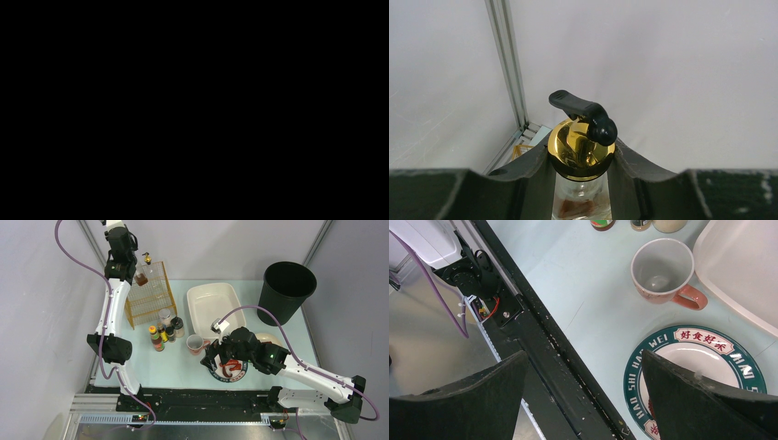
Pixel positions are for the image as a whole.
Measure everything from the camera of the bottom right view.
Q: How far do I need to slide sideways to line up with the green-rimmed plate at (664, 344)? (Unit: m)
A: Something like 0.135 m to the right.
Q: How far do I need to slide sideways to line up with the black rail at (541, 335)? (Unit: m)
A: Something like 0.093 m to the left.
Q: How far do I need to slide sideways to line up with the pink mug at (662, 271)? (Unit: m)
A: Something like 0.132 m to the right.
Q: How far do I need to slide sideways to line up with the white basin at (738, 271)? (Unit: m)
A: Something like 0.255 m to the right.
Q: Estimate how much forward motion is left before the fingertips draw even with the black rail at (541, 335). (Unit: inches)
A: Something like 6.9 in.
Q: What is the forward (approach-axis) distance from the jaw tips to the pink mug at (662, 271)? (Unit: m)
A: Something like 0.209 m.
